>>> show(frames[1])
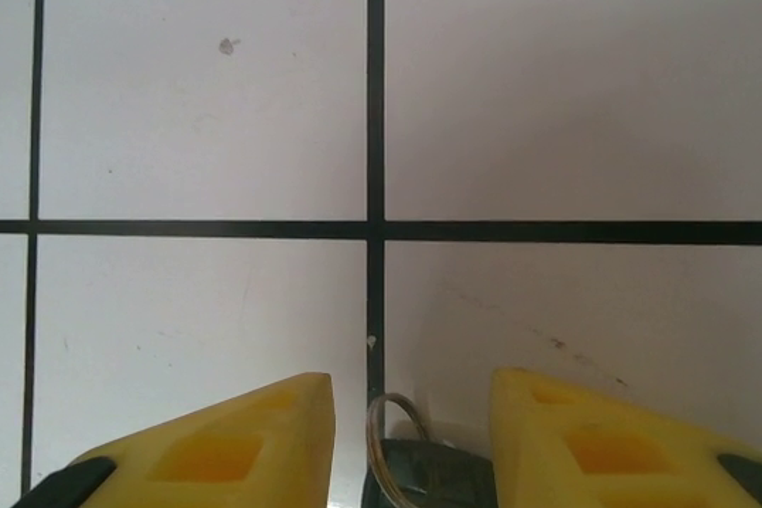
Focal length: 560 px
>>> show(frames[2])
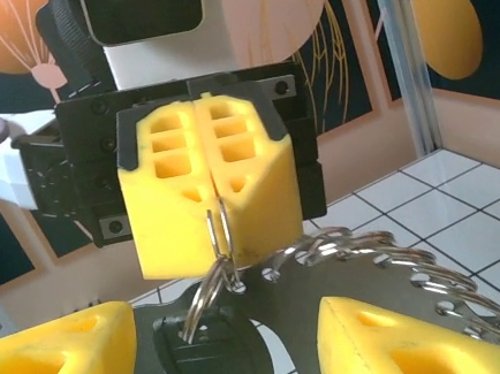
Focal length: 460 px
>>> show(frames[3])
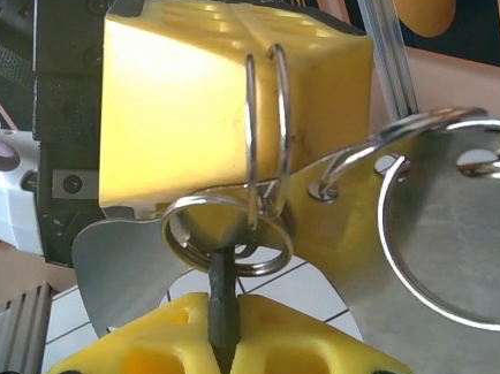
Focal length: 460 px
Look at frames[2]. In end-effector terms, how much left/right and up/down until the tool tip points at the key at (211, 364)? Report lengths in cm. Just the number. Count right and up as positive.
[-0.3, -3.5]
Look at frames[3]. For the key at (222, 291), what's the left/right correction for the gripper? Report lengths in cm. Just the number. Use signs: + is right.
-0.1
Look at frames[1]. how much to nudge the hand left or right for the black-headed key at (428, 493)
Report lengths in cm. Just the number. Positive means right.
+0.3
